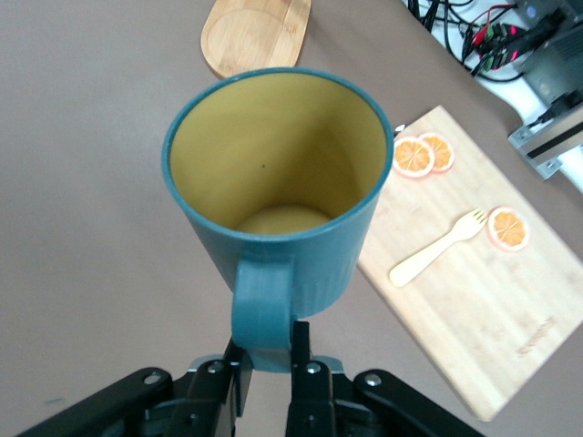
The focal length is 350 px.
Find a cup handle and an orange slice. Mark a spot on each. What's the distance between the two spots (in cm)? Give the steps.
Cup handle: pixel (261, 322), depth ~ 10.9 cm
Orange slice: pixel (414, 158), depth ~ 46.6 cm
Offset in the image plane ~ 20.4 cm
Depth offset = 46.6 - 10.9 = 35.7 cm
Distance = sqrt(offset in the image plane**2 + depth offset**2) = sqrt(20.4**2 + 35.7**2) = 41.1 cm
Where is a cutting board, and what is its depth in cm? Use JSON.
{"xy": [488, 311], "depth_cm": 43.3}
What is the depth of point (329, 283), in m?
0.146
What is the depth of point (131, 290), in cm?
40.0
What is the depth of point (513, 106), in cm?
54.5
